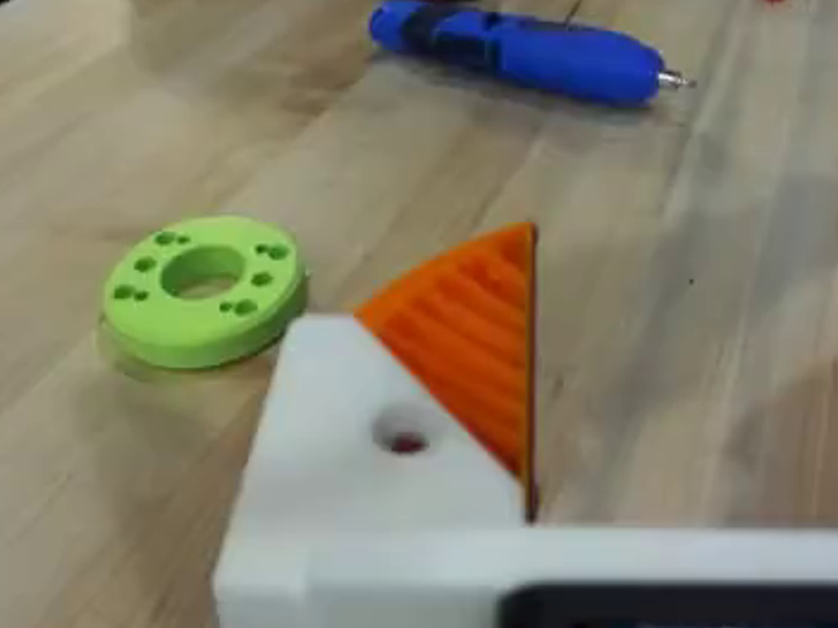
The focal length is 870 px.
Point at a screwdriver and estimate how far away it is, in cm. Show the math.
Position in the image: (581, 60)
Endpoints: (370, 20), (693, 85)
Apparent size = √((693 − 370)² + (85 − 20)²) = 329 px
Physical size ≈ 22.6 cm
Distance = focal length × physical size / apparent size = 870 × 22.6 / 329 = 59.8 cm
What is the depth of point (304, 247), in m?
0.448
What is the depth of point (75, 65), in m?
0.599
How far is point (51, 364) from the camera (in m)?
0.381
